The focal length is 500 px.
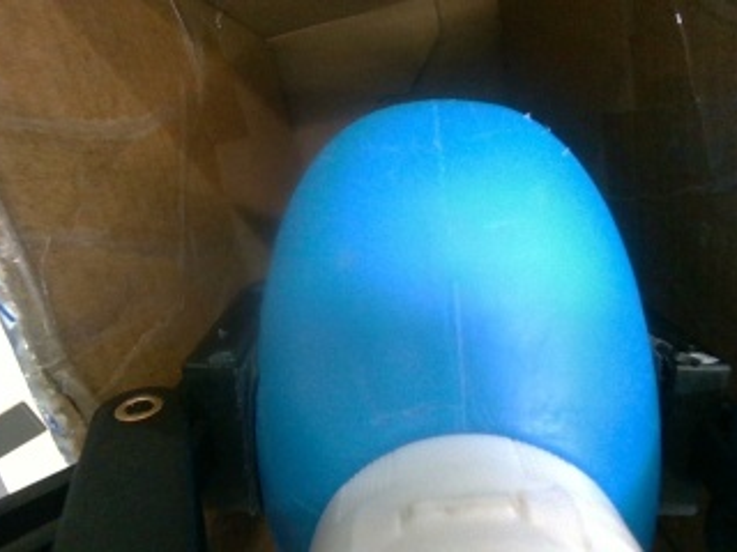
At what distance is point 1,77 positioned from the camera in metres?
0.06

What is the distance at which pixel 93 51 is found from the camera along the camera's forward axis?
0.08 meters

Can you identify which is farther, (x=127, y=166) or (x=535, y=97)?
(x=535, y=97)

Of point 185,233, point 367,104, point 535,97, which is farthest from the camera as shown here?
point 367,104

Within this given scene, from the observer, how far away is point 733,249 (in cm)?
8.0

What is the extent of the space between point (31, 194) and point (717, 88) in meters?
0.10

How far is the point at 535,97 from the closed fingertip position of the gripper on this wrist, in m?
0.10

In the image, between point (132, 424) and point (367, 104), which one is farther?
point (367, 104)

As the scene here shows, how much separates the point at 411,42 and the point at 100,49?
141mm

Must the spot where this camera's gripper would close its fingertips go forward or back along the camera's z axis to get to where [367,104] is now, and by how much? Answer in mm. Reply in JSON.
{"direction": "forward", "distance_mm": 91}

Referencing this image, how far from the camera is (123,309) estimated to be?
0.08m

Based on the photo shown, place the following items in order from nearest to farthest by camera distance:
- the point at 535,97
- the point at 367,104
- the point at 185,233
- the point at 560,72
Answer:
1. the point at 185,233
2. the point at 560,72
3. the point at 535,97
4. the point at 367,104

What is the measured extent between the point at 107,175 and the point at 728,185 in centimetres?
9.8

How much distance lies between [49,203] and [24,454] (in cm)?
28.7

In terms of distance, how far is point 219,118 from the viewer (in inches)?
5.03

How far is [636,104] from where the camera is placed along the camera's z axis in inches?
3.95

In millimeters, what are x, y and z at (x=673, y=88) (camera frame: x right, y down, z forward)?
(54, -33, 87)

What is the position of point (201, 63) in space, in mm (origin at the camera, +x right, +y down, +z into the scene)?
(-41, -52, 122)

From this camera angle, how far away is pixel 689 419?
0.08 m

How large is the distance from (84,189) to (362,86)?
150 millimetres

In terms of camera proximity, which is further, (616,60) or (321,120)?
(321,120)

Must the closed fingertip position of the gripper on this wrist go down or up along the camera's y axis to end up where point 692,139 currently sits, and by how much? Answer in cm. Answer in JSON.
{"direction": "up", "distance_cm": 3.1}

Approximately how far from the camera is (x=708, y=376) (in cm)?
7.7

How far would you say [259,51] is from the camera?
0.18 metres

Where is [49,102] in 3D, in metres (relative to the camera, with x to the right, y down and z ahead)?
(-0.043, -0.024, 0.069)

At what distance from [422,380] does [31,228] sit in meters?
0.05

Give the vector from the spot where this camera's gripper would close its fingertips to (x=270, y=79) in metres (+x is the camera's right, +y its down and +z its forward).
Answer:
(-0.049, -0.081, 0.073)
